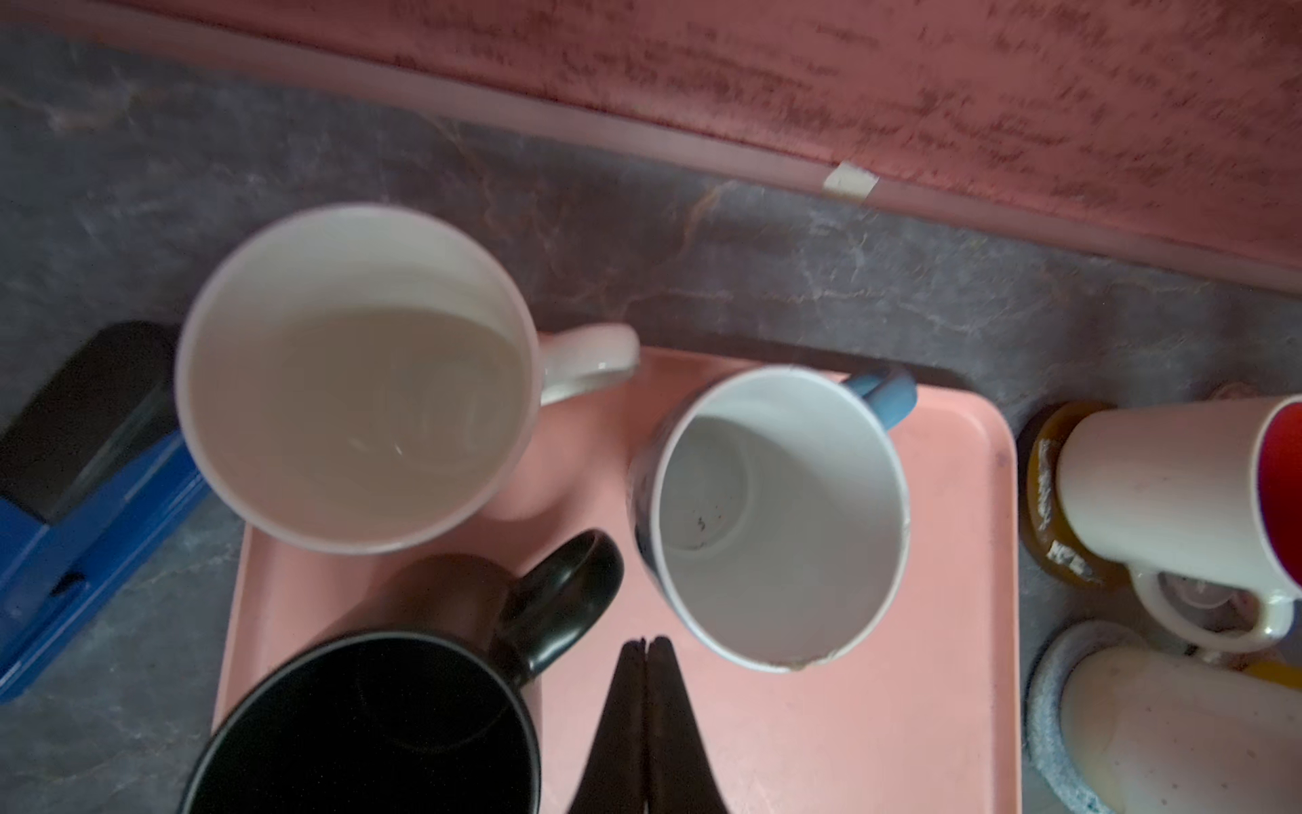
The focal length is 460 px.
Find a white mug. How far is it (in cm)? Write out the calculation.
Position in the image: (1177, 479)
Opposite edges: (1179, 404), (1179, 635)
Apparent size = 635 - 404 = 231 px
Physical size ~ 11.5 cm
Depth = focal length * physical size / apparent size = 460 * 11.5 / 231 = 22.9 cm
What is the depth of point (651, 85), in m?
0.245
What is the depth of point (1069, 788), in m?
0.264
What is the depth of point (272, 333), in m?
0.124
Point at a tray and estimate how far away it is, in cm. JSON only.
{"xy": [888, 730], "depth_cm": 24.6}
